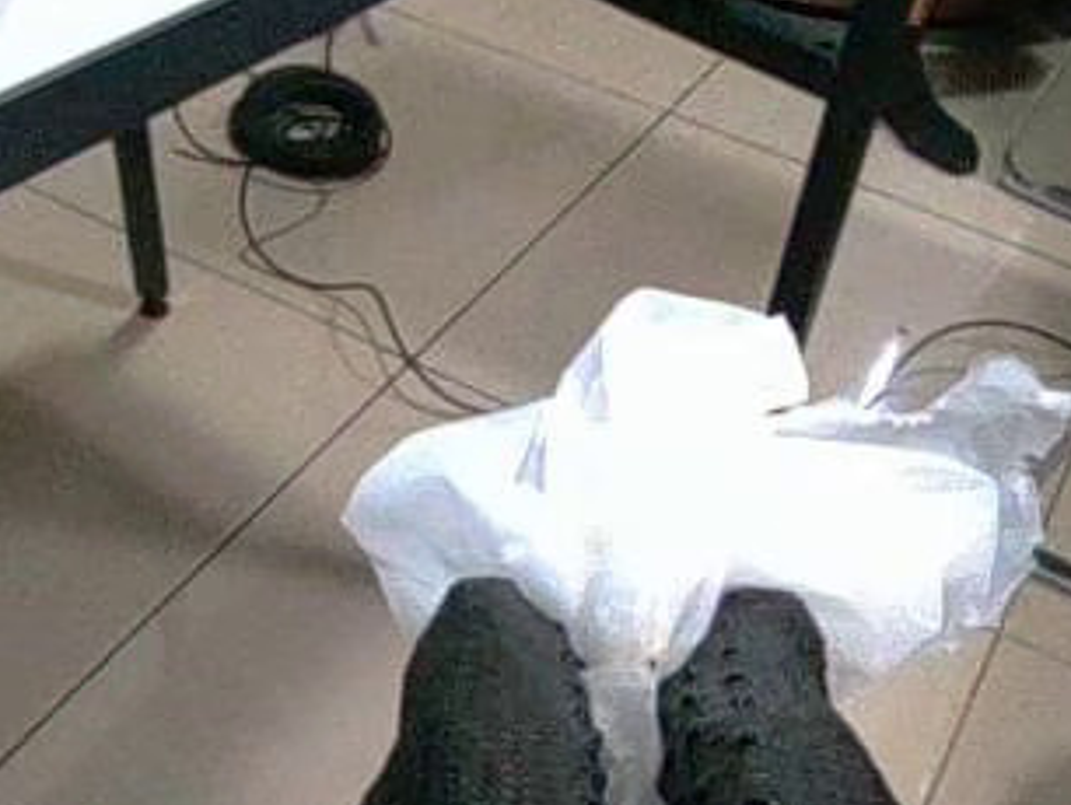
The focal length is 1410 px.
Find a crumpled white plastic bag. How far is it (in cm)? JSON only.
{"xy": [698, 495], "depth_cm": 8.9}
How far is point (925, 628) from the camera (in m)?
0.097
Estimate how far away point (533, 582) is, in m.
0.086
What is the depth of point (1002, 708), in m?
1.041
